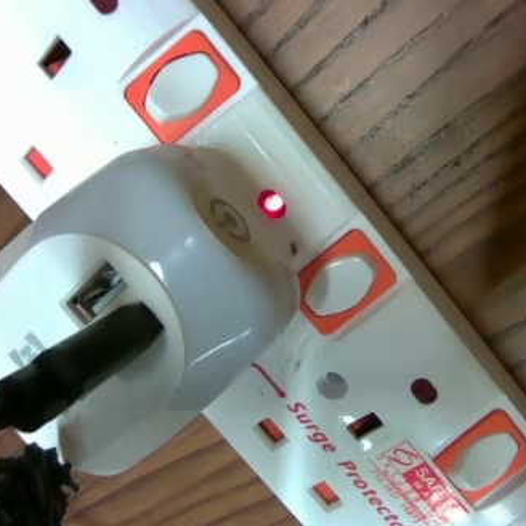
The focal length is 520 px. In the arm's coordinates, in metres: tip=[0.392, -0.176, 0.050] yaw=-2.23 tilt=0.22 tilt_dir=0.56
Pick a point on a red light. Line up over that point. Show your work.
Red light: pixel (270, 201)
Where the gripper would land: (349, 388)
Offset right in the picture ≈ -0.019 m
Offset up in the picture ≈ 0.043 m
Picture right, in the arm's axes = (cos(yaw), sin(yaw)) = (cos(-2.23), sin(-2.23)) = (-0.612, -0.790)
Picture up, in the arm's axes = (-sin(yaw), cos(yaw)) = (0.790, -0.612)
Move = offset right * picture right + offset up * picture up = -0.019 * (-0.612, -0.790) + 0.043 * (0.790, -0.612) = (0.046, -0.011) m
New position = tip + move = (0.392, -0.176) + (0.046, -0.011) = (0.438, -0.187) m
Distance to move = sqrt(0.046^2 + (-0.011)^2) = 0.047 m
Lined up to begin with (within 0.02 m)? 0.047 >= 0.02, so no
